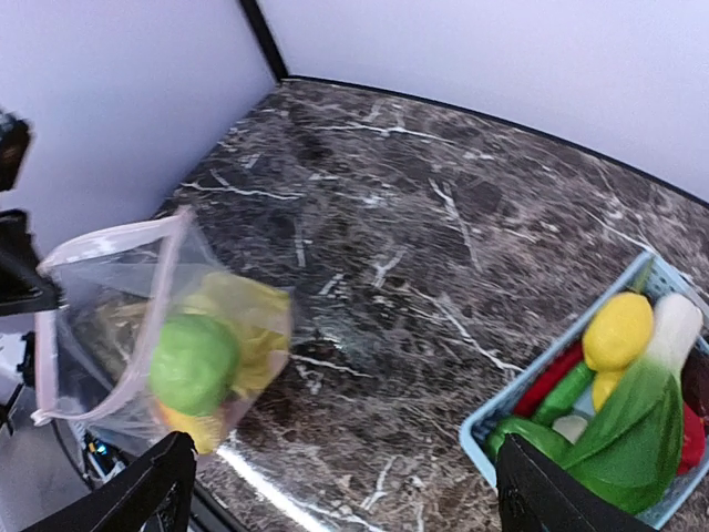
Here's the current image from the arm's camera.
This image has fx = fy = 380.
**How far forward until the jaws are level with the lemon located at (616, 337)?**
163 mm

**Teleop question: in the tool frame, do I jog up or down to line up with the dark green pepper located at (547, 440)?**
down

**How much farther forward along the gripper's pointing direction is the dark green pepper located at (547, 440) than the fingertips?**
124 mm

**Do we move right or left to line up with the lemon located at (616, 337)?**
right

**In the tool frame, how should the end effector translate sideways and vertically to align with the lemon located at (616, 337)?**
right: 245 mm and down: 90 mm

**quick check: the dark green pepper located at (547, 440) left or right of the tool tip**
right

